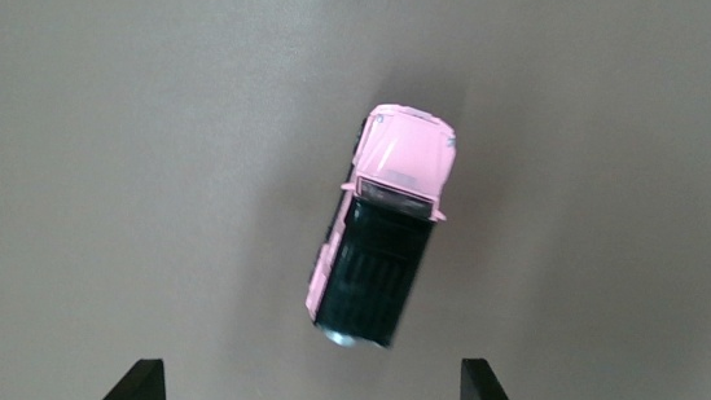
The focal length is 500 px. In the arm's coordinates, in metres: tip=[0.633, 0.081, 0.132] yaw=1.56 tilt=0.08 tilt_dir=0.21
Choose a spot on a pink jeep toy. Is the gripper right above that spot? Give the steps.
Pink jeep toy: pixel (386, 214)
Spot straight below the gripper: (322, 269)
Error right in the image ≈ 0.033 m
Error up in the image ≈ 0.029 m
Image right, in the arm's axes = (cos(yaw), sin(yaw)) = (cos(1.56), sin(1.56)) = (0.011, 1.000)
Image up, in the arm's axes = (-sin(yaw), cos(yaw)) = (-1.000, 0.011)
Move = error right * image right + error up * image up = 0.033 * (0.011, 1.000) + 0.029 * (-1.000, 0.011) = (-0.029, 0.033) m
New position = tip + move = (0.633, 0.081) + (-0.029, 0.033) = (0.604, 0.114) m
Distance to move = sqrt((-0.029)^2 + 0.033^2) = 0.044 m
Lined up (within 0.02 m)? 0.044 >= 0.02, so no
